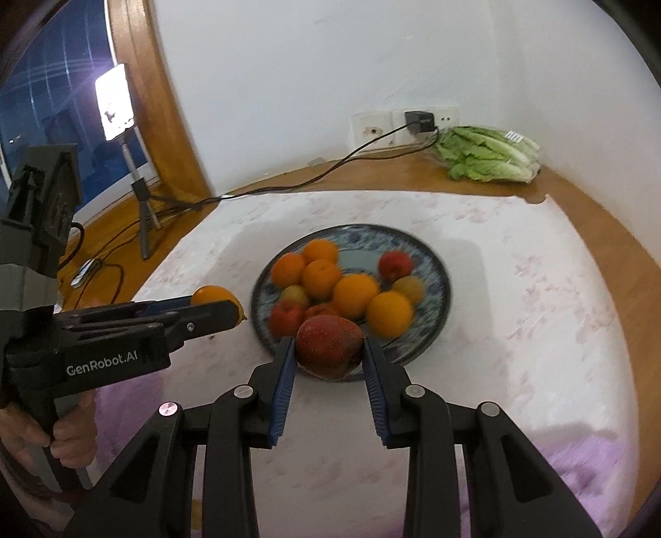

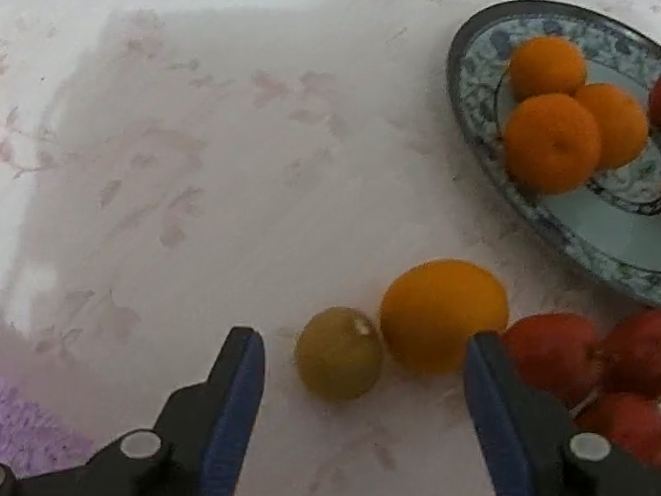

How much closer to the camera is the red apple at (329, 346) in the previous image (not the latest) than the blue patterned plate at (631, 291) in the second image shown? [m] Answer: 0.057 metres
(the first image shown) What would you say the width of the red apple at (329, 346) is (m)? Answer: 0.029 metres
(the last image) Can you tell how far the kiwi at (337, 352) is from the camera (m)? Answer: 0.130 metres
